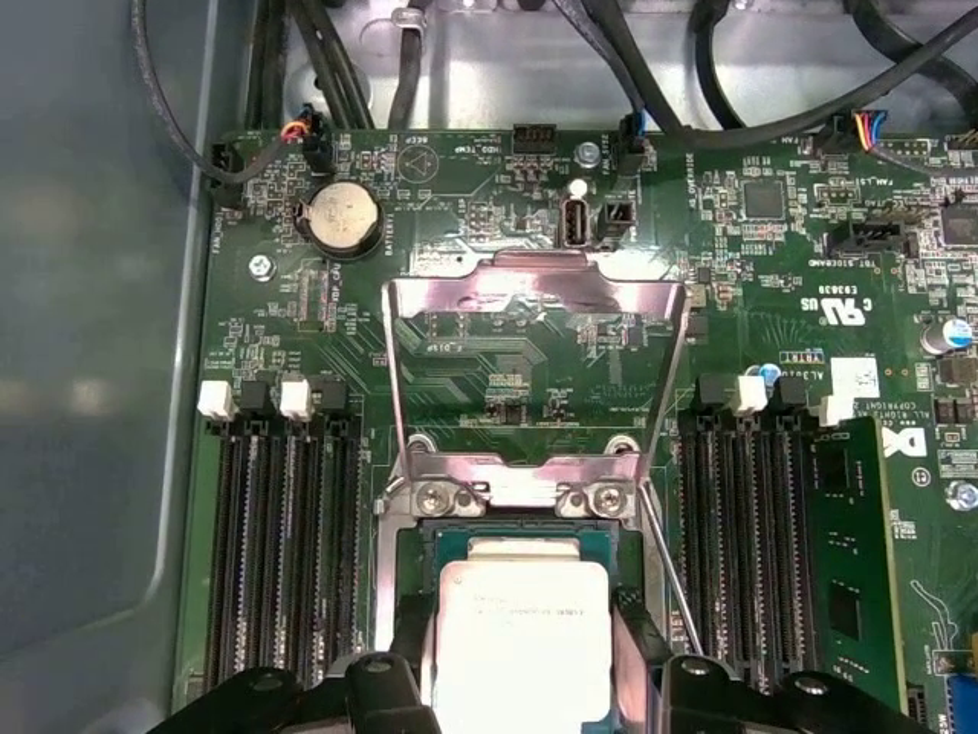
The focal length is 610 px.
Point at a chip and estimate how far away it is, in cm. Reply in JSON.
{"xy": [761, 194], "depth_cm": 17.8}
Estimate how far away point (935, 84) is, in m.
0.19
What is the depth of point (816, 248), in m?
0.18
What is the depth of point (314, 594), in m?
0.16
